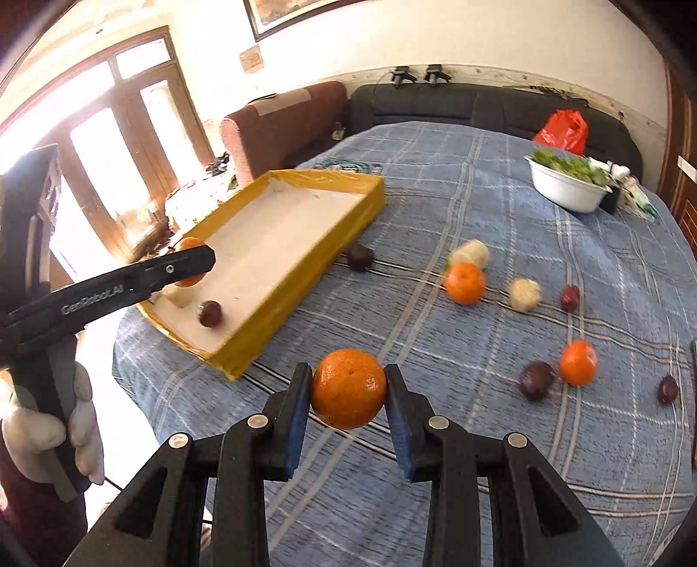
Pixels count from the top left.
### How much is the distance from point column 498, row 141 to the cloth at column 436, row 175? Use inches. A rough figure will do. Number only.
11

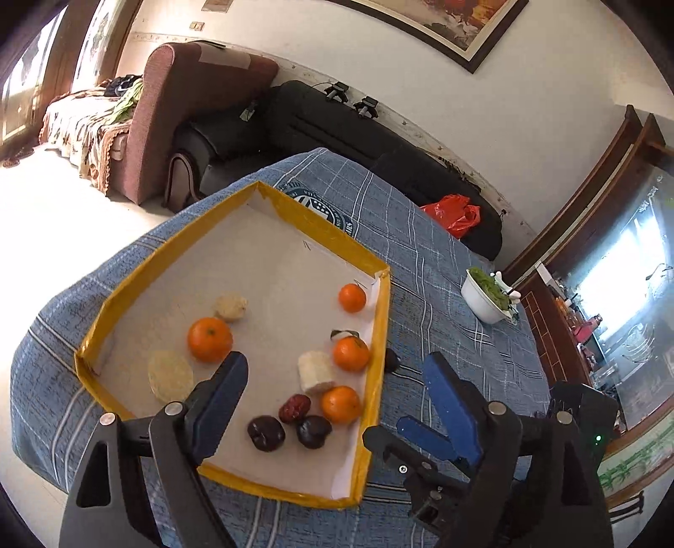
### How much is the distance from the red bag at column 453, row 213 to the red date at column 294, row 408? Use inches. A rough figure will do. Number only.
48

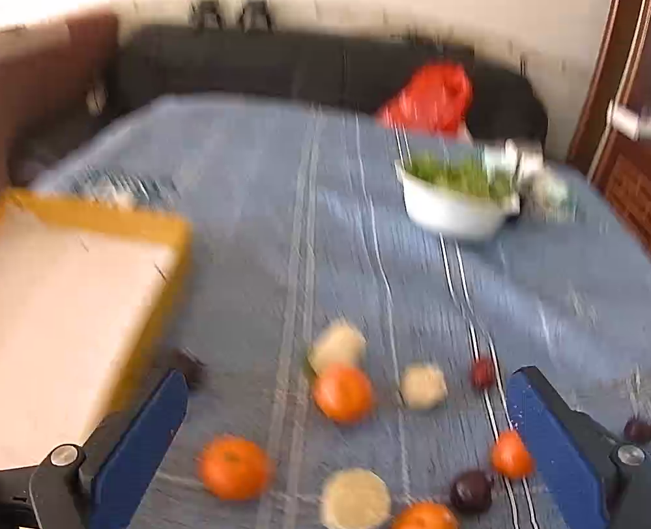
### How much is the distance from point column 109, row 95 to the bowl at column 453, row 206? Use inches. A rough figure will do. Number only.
64

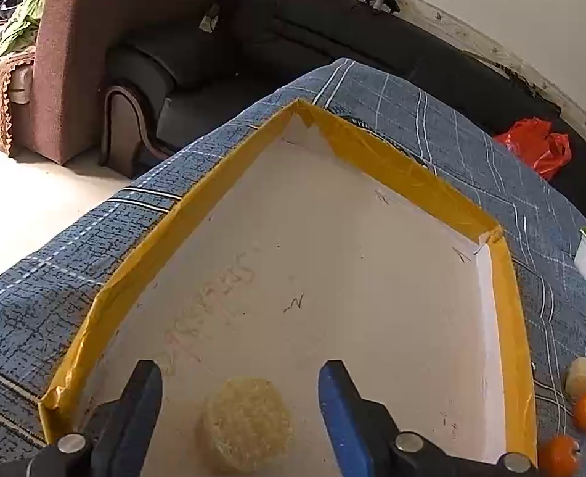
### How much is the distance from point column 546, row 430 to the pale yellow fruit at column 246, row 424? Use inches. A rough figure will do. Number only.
10

